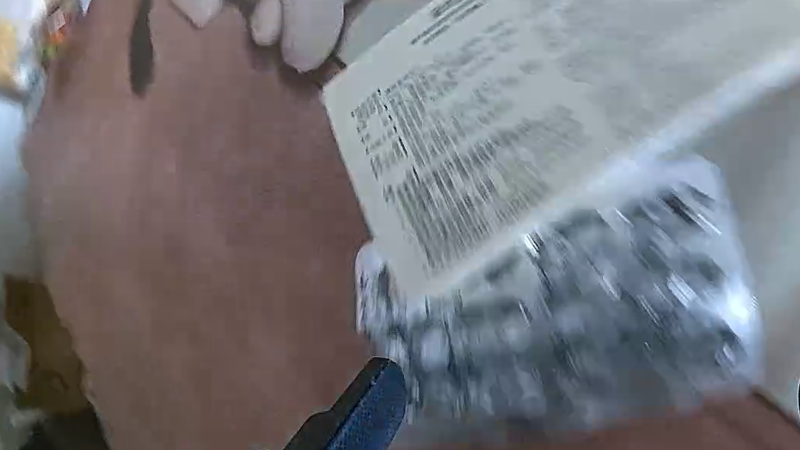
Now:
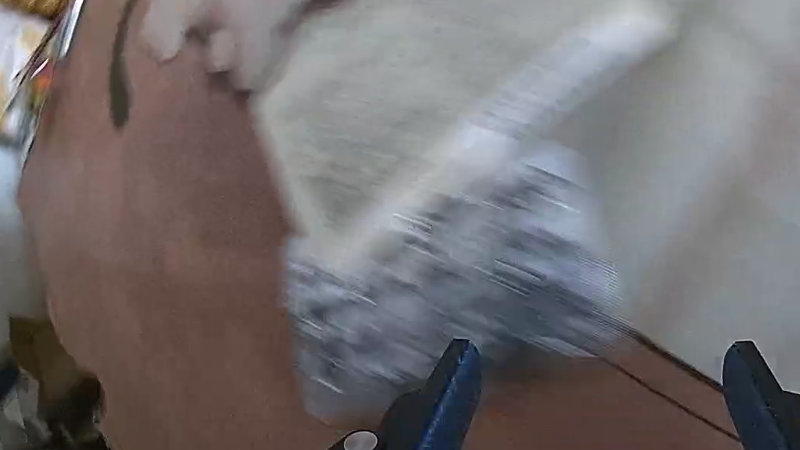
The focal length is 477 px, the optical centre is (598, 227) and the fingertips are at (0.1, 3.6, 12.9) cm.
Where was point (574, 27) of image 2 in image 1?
[731, 51]
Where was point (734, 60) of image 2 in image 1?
out of view
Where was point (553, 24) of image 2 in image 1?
[709, 46]
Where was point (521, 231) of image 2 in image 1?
[660, 250]
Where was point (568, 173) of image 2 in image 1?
[713, 191]
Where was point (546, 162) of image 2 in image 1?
[693, 178]
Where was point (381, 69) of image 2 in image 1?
[490, 65]
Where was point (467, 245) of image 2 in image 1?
[595, 262]
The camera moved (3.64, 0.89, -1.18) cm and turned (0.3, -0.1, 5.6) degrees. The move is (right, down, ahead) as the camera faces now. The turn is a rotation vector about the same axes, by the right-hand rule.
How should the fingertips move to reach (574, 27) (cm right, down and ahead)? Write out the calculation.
Same point in image 1: (731, 51)
Lens distortion: large, but it mostly cancels out here
Corrected for the turn = (731, 51) rotated by (-0.3, 0.1, -5.6) degrees = (714, 42)
Shift in x = 714 − 574 = 140 px
Pixels from centre = 714 − 598 = 116 px
Depth = (focal length × move right − pixels from centre × move ahead) ÷ shift = (477 × 3.64 − 116 × (-1.18)) ÷ 140 = (1736.28 − (-136.88)) ÷ 140 = 1873.16 ÷ 140 = 13.4 cm
Right of the camera ≈ -0.7 cm
Down from the camera ≈ -6.0 cm
Offset = (right, down, depth) − fingertips = (-0.7, -6.0, 13.4) − (0.1, 3.6, 12.9) = (-0.8, -9.6, 0.5) cm
Would the fingertips close on that exact spot? no
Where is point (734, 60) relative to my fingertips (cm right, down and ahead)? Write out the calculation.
Same point in image 1: out of view, so can't triangulate
Depth ≈ 14.1 cm
Right of the camera ≈ 4.3 cm
Down from the camera ≈ -5.3 cm
Offset = (right, down, depth) − fingertips = (4.3, -5.3, 14.1) − (0.1, 3.6, 12.9) = (4.2, -8.9, 1.2) cm
Would the fingertips close on that exact spot? no
